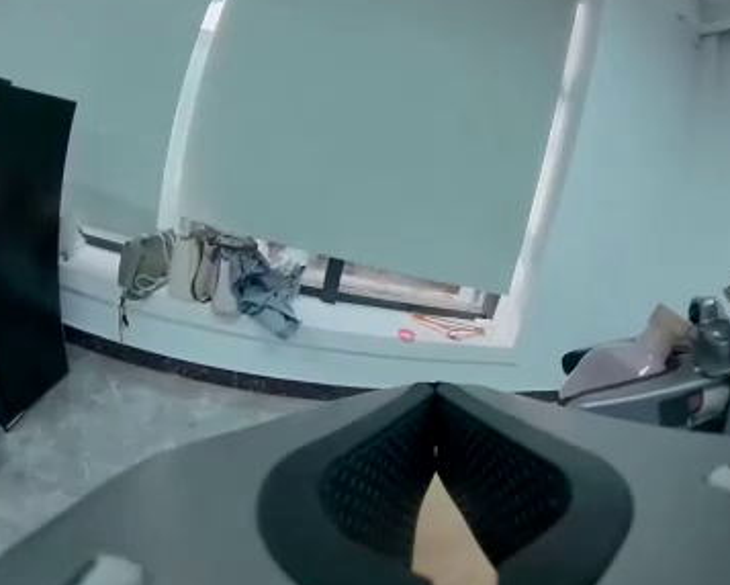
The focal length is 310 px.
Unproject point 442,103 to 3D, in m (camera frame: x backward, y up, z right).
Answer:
(-1.198, 0.861, 0.331)

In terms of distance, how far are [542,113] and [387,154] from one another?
2.819 ft

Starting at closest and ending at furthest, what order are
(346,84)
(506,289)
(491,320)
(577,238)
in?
(346,84), (577,238), (506,289), (491,320)

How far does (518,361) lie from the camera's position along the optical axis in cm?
154.3

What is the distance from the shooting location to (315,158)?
128.2 cm

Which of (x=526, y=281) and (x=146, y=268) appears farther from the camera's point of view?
(x=526, y=281)

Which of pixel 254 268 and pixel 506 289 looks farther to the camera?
pixel 506 289

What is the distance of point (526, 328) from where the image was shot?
4.821ft

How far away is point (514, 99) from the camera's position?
1.191 m

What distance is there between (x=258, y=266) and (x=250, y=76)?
2.706 ft

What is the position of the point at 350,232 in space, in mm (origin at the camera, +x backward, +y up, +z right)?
(-1409, 274, -70)

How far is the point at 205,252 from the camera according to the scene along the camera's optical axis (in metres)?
1.235

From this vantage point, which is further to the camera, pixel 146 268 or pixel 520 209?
pixel 520 209

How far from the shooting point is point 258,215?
1.373 meters

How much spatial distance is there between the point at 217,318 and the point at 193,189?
590 millimetres

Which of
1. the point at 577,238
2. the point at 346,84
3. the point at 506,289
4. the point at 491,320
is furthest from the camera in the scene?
the point at 491,320

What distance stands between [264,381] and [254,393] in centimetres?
7.9

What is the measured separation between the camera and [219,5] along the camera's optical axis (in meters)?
0.989

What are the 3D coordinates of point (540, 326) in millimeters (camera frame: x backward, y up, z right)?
(-1473, -209, 914)

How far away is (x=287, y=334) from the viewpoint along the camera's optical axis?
1.208m

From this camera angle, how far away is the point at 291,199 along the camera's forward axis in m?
1.348

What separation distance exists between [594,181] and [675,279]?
3.396 feet

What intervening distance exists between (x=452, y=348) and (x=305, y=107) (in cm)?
130.0
